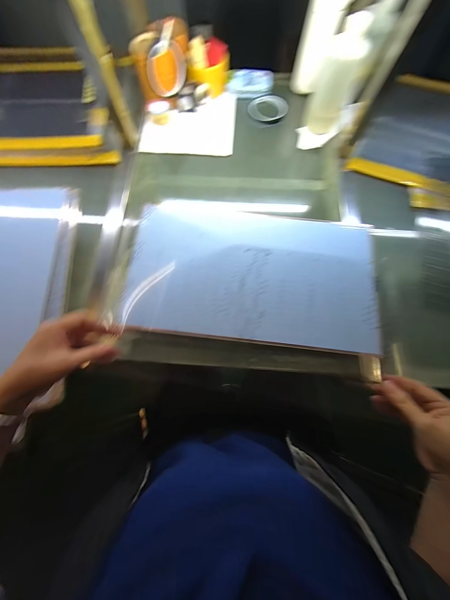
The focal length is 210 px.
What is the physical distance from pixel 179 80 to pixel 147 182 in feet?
0.883

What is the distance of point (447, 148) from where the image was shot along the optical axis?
70.1 centimetres

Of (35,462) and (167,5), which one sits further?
(167,5)

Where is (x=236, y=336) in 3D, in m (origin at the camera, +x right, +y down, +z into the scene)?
(0.021, 0.064, 0.371)

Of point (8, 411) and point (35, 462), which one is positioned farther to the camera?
point (35, 462)

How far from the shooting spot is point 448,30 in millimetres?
998

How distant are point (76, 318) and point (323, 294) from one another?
1.333ft

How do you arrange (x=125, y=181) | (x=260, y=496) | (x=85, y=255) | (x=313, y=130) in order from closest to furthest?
(x=260, y=496), (x=85, y=255), (x=125, y=181), (x=313, y=130)

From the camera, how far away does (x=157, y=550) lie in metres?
0.172

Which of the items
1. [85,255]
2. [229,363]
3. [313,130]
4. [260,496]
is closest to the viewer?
[260,496]

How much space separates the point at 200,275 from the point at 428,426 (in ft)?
1.289

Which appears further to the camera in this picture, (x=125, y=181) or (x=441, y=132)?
(x=441, y=132)

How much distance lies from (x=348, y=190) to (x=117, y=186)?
0.514 meters

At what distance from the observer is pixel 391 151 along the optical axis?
52.0 centimetres

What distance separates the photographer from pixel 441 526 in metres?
0.251

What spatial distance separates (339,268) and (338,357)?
168mm

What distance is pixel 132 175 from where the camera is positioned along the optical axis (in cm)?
47.1

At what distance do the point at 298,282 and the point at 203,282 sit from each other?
0.184 m

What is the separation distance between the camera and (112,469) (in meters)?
0.478

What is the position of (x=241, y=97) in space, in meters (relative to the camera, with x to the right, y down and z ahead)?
(0.044, -0.526, 0.541)

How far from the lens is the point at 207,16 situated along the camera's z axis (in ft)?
3.729

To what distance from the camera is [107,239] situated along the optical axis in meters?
0.425

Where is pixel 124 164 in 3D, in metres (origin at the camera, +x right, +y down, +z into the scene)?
(-0.232, -0.314, 0.481)
